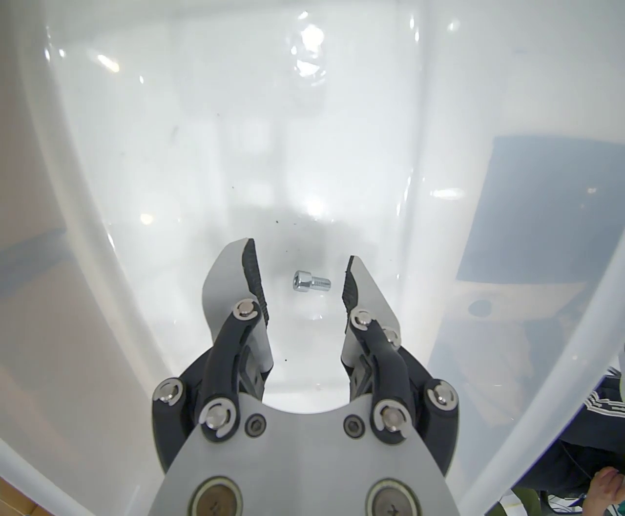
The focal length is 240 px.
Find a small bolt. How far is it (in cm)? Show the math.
Pixel: (312, 283)
Endpoints: (293, 281), (330, 281)
Span in pixels = 330 - 293 = 37 px
Physical span: about 2.4 cm
Depth = focal length * physical span / span in pixels = 240 * 2.4 / 37 = 15.6 cm
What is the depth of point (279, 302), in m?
0.16
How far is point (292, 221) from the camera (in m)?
0.13
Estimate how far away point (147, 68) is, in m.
0.10
